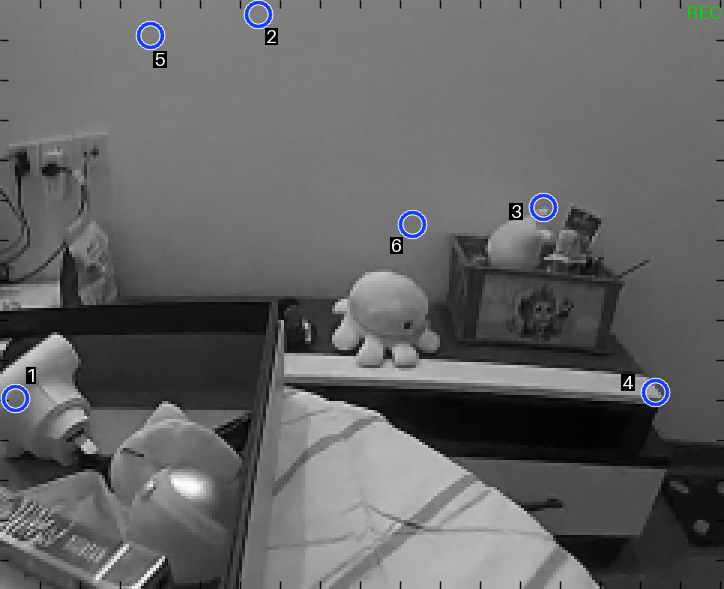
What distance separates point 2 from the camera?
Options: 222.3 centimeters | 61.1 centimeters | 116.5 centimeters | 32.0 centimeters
116.5 centimeters
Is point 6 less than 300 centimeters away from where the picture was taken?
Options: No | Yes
Yes
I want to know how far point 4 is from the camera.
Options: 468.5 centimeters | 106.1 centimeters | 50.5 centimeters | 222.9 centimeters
106.1 centimeters
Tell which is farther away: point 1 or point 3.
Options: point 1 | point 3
point 3
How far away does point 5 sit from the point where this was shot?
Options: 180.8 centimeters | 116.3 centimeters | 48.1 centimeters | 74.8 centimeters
116.3 centimeters
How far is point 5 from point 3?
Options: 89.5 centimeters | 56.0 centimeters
89.5 centimeters
